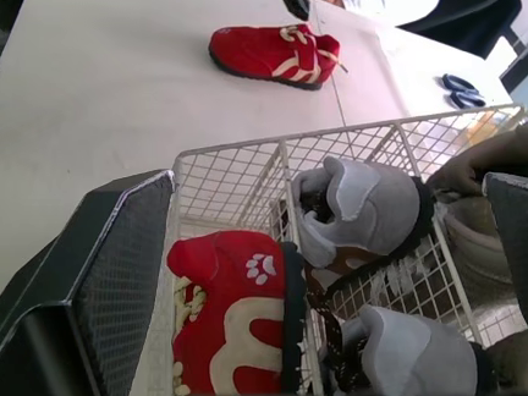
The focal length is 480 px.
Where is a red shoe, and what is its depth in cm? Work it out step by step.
Position in the image: (286, 55)
Opposite edges: (212, 39), (338, 63)
Size in pixels = sqrt((338 - 212)^2 + (63 - 39)^2) = 128 px
Physical size ≈ 16.2 cm
Distance from the camera = focal length * physical size / size in pixels = 480 * 16.2 / 128 = 60.8 cm
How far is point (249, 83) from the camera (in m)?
0.60
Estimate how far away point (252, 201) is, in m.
0.39
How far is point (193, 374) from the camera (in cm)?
23.5
